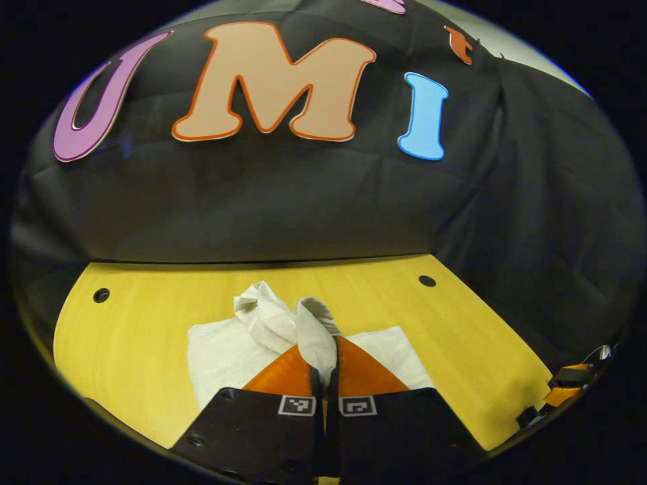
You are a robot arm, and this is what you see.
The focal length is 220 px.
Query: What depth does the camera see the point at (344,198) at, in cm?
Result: Approx. 49 cm.
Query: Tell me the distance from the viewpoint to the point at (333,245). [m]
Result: Approx. 0.57 m.
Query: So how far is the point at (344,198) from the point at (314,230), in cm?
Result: Approx. 11 cm.
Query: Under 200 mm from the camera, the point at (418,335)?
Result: No.
